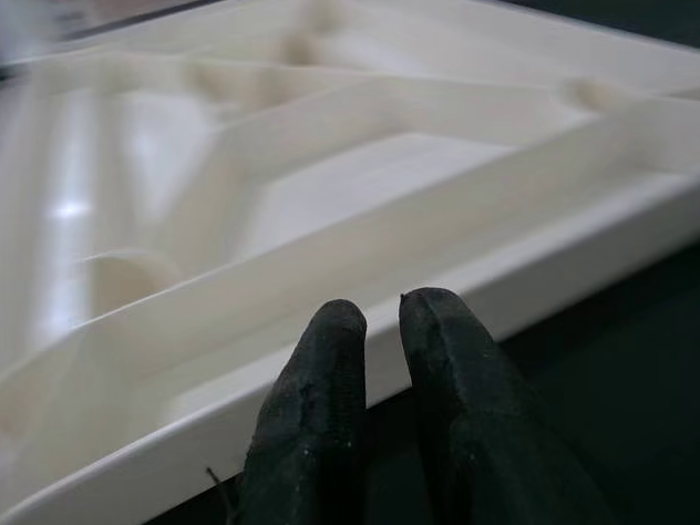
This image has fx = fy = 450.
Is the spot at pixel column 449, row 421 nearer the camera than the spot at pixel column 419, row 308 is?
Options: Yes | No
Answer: Yes
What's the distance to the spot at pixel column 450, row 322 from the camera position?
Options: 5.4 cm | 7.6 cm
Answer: 7.6 cm
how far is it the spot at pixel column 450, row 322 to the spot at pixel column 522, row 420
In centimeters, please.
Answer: 2.2 cm.
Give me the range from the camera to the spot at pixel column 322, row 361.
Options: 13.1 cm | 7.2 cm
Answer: 7.2 cm
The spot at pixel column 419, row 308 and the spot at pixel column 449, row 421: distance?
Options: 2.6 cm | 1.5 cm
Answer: 2.6 cm
